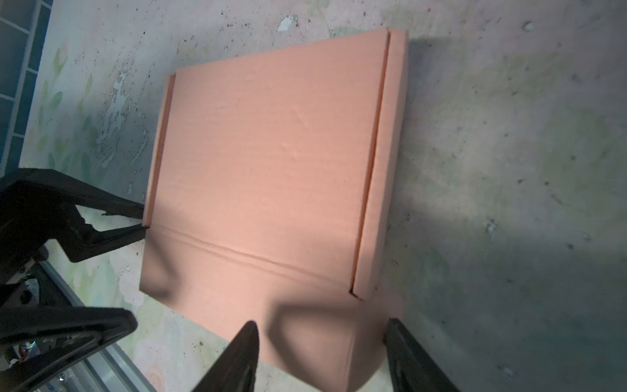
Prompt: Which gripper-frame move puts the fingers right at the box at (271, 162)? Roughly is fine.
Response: left 21 mm; up 56 mm; forward 43 mm

